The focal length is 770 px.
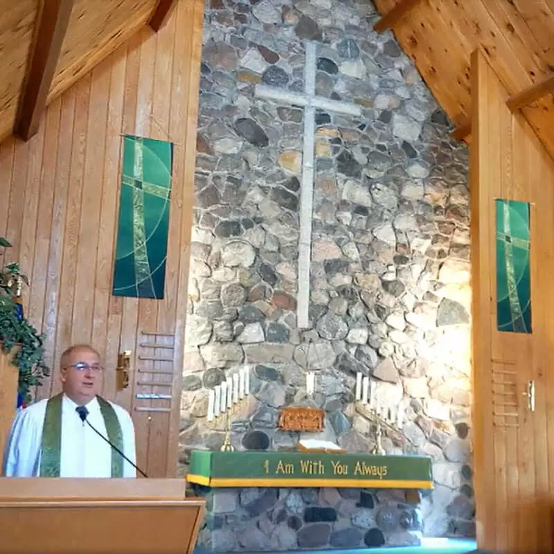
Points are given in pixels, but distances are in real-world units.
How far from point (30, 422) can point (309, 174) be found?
3.83m

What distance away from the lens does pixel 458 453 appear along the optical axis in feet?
22.1

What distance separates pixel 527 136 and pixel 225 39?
9.21 feet

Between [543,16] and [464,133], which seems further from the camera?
[464,133]

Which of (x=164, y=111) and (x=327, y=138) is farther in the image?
(x=327, y=138)

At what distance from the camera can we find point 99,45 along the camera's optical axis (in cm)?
511

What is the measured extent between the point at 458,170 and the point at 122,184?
3.42 metres

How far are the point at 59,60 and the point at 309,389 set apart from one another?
3.16 m

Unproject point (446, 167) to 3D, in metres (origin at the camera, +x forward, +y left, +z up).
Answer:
(7.30, -1.61, 1.04)

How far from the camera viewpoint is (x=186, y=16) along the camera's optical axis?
584cm

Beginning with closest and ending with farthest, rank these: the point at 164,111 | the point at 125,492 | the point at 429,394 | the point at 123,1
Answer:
1. the point at 125,492
2. the point at 123,1
3. the point at 164,111
4. the point at 429,394

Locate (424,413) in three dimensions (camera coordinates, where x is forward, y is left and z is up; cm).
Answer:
(669, -129, -118)

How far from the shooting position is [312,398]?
6.27 meters

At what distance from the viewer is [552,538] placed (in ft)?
20.0

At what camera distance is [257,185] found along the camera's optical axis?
21.2ft

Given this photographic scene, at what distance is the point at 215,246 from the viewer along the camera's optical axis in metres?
6.19

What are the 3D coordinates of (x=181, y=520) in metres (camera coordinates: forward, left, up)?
(2.28, 0.28, -0.72)

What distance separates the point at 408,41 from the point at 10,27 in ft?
15.0

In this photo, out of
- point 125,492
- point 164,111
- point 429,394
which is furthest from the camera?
point 429,394

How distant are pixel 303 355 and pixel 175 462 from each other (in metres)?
1.54

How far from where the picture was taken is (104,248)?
5355mm

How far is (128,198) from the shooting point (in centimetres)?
548
